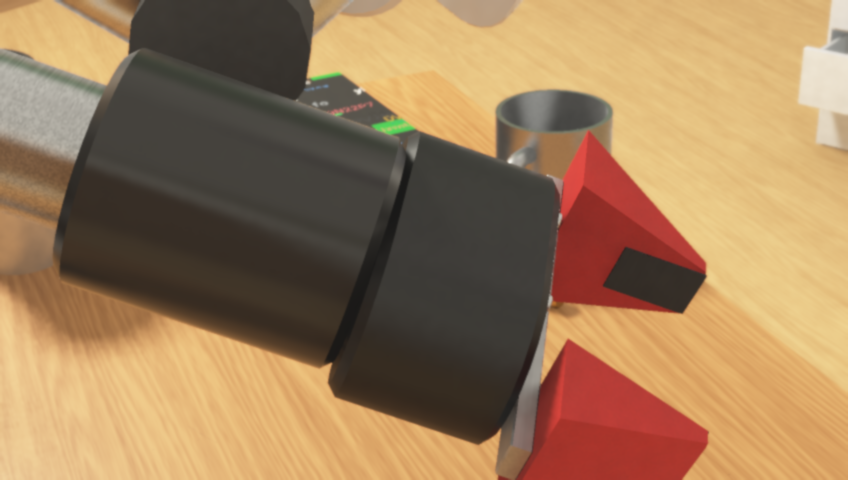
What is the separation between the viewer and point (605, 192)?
39.4cm

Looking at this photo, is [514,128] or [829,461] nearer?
[829,461]

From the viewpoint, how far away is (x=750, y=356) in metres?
0.688

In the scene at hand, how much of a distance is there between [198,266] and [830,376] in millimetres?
1822

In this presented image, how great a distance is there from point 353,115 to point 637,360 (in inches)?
13.56

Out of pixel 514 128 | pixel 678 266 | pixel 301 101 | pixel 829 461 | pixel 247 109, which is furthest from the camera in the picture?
pixel 301 101

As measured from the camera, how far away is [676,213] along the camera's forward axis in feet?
8.274

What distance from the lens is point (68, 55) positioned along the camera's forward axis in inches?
133.78

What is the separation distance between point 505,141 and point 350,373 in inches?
17.61

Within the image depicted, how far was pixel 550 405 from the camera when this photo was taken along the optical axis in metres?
0.335

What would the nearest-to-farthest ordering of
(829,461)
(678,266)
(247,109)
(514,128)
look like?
1. (247,109)
2. (678,266)
3. (829,461)
4. (514,128)

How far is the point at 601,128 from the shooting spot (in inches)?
30.24

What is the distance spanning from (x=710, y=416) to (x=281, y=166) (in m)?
0.360

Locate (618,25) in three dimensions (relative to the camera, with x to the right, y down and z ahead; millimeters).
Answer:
(498, -549, 3480)

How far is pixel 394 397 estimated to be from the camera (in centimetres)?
34.8

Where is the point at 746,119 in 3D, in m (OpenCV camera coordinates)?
(0.690, -0.258, 2.909)

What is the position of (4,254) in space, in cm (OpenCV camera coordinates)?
(-24.1, 0.8, 77.9)

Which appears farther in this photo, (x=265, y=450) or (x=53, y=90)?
(x=265, y=450)

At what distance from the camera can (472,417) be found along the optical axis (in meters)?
0.348

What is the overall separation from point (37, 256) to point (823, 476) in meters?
0.451

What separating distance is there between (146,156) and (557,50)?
304.8 centimetres

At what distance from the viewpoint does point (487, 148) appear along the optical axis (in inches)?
36.56

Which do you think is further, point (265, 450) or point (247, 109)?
point (265, 450)
